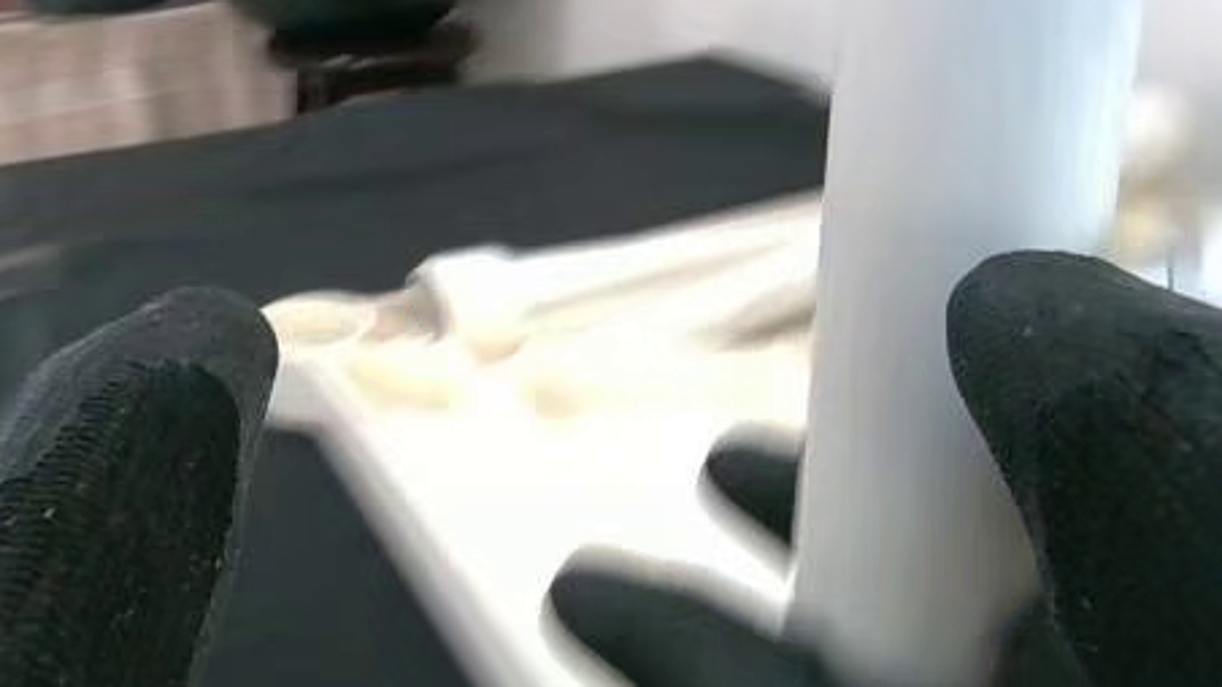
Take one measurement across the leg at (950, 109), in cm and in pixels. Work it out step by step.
Physical size ≈ 3.1 cm
Opposite edges: (834, 99), (1122, 124)
Size in pixels = √((1122 - 834)² + (124 - 99)²) = 289 px
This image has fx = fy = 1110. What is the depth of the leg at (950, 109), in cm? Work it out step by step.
Distance = focal length · physical size / size in pixels = 1110 · 3.1 / 289 = 11.9 cm
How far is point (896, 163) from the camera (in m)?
0.12
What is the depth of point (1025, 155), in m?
0.12
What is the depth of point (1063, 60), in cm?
11.6
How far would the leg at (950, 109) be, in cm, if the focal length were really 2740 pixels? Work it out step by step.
Distance = focal length · physical size / size in pixels = 2740 · 3.1 / 289 = 29.4 cm
